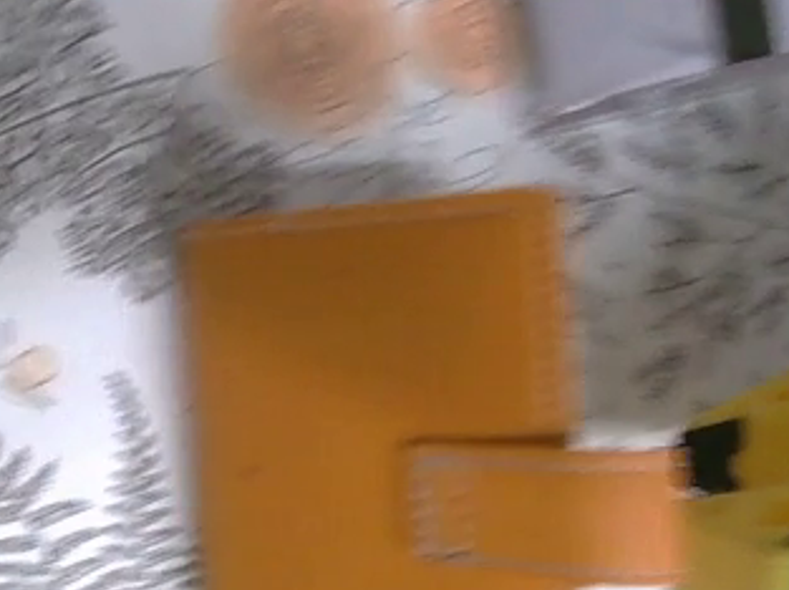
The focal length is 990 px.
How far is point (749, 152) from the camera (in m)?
0.265
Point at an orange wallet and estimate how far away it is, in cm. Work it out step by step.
Position in the image: (379, 359)
Edges: (199, 521), (675, 490)
Size in pixels = sqrt((675 - 199)^2 + (521 - 490)^2) = 477 px
True size ≈ 8.8 cm
Depth = focal length * true size / size in pixels = 990 * 8.8 / 477 = 18.3 cm
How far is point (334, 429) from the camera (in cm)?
17.7
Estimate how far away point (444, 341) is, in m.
0.166
